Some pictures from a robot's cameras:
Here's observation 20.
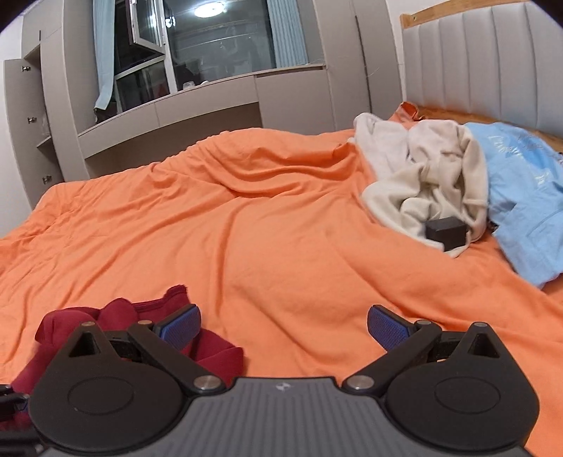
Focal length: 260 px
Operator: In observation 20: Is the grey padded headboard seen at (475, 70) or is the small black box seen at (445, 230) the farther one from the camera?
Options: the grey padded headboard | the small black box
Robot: the grey padded headboard
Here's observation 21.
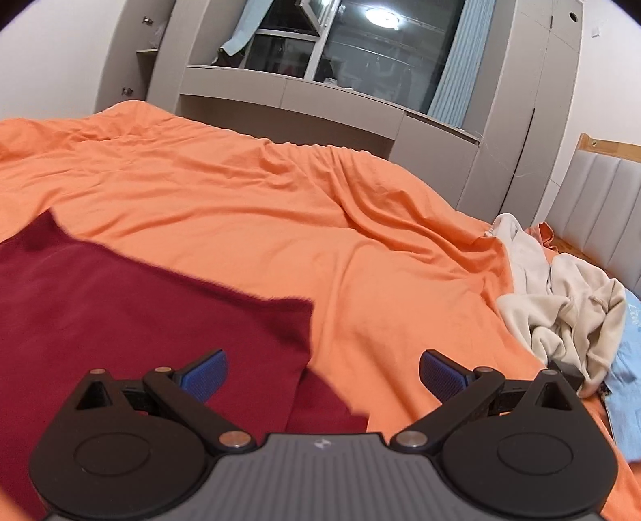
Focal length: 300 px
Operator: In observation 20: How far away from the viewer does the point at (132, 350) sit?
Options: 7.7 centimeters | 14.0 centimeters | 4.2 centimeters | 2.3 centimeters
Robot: 7.7 centimeters
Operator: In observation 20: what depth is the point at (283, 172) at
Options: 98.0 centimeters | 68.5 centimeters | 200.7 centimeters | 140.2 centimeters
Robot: 68.5 centimeters
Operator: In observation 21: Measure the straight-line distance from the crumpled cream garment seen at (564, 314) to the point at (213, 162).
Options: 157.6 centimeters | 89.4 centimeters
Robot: 89.4 centimeters
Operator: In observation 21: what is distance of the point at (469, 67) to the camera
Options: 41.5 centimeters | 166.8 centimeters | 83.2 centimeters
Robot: 166.8 centimeters
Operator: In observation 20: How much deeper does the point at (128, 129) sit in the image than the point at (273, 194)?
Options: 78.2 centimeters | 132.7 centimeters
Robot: 78.2 centimeters
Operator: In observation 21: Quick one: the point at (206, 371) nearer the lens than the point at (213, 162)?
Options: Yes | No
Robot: Yes
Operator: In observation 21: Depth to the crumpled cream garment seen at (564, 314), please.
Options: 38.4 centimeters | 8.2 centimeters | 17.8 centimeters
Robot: 38.4 centimeters
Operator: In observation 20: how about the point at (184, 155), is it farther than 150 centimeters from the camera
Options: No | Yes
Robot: No
